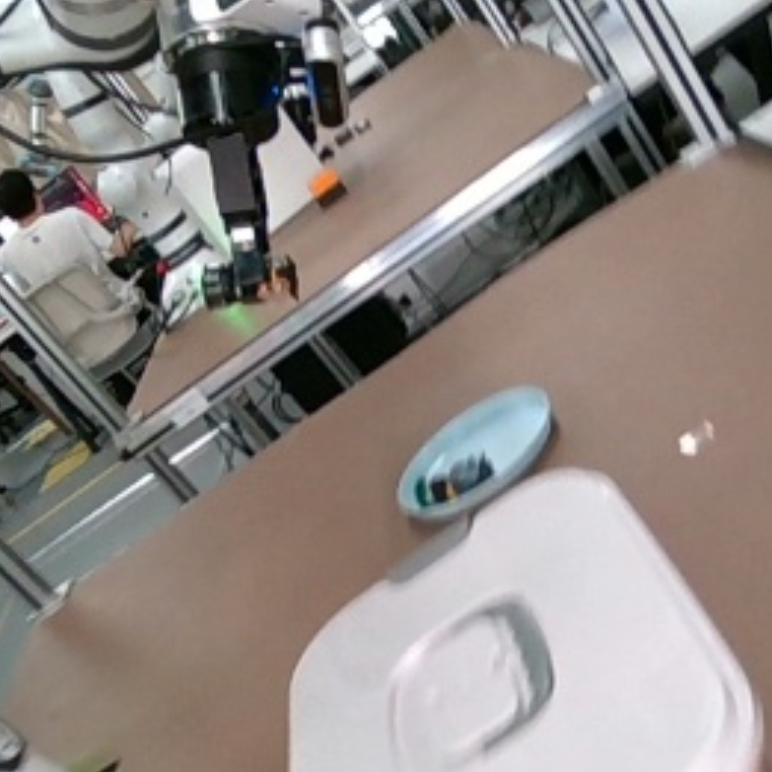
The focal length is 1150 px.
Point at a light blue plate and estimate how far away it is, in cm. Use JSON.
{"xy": [510, 427], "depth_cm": 117.3}
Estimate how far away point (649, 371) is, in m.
1.126
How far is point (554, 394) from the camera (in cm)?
121.6
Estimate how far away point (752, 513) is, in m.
0.848
